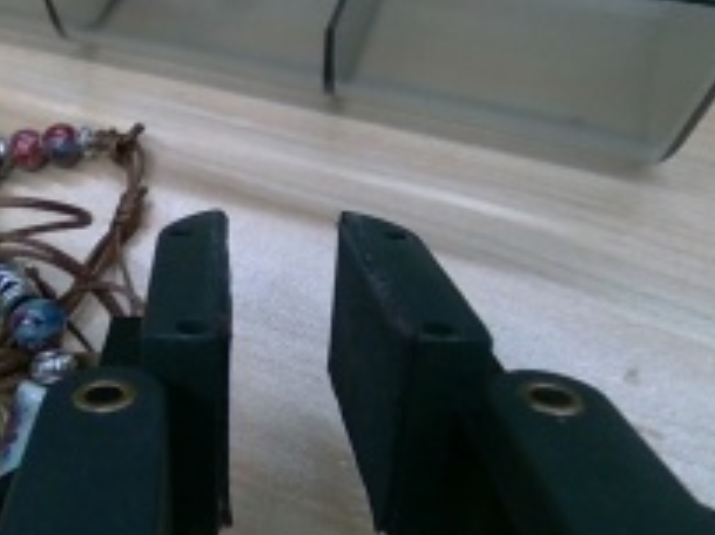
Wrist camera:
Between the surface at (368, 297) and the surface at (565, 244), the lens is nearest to the surface at (368, 297).
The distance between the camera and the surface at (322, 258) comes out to 5.6 inches.
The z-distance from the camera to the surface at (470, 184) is 6.0 inches.
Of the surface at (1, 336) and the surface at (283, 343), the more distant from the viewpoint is the surface at (283, 343).
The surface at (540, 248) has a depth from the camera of 5.7 inches.
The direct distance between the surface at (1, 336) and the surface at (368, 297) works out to 2.4 inches.
